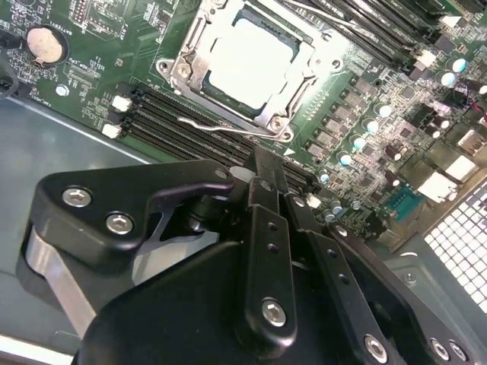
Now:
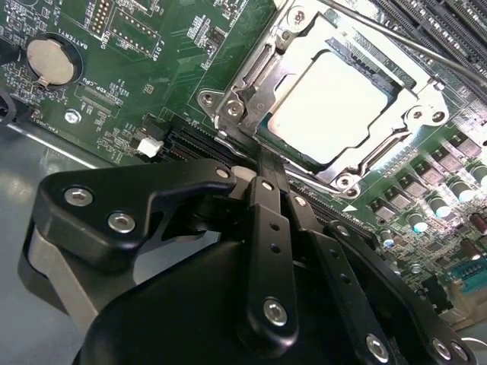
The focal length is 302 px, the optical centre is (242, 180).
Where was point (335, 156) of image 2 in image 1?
[264, 102]
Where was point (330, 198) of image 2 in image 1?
[271, 144]
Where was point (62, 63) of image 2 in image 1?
[53, 45]
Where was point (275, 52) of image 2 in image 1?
[206, 23]
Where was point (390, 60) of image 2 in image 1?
[291, 24]
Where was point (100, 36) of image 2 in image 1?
[80, 24]
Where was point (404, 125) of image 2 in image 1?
[312, 73]
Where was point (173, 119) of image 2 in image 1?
[139, 85]
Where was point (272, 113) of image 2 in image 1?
[210, 70]
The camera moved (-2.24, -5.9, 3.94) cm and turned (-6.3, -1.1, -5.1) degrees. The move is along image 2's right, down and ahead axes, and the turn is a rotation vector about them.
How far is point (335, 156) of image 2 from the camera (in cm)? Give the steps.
Match in image 1: (264, 102)
Lens distortion: small
With the camera's turn undone = (264, 102) rotated by (6.3, 1.1, 5.1) degrees = (279, 68)
Parallax in y = 68 - 156 = -88 px
Pixels from centre = 68 - 180 = -112 px
Depth = (focal length * move down - pixels from centre * move ahead) / parallax = (302 * (-5.9) - (-112) * 3.94) / (-88) = (-1781.8 - (-441.28)) / (-88) = -1340.52 / (-88) = 15.2 cm
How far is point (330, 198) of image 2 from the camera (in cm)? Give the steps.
Match in image 1: (271, 144)
Lens distortion: small
With the camera's turn undone = (271, 144) rotated by (6.3, 1.1, 5.1) degrees = (282, 113)
Parallax in y = 113 - 198 = -85 px
Pixels from centre = 113 - 180 = -67 px
Depth = (focal length * move down - pixels from centre * move ahead) / parallax = (302 * (-5.9) - (-67) * 3.94) / (-85) = (-1781.8 - (-263.98)) / (-85) = -1517.82 / (-85) = 17.9 cm
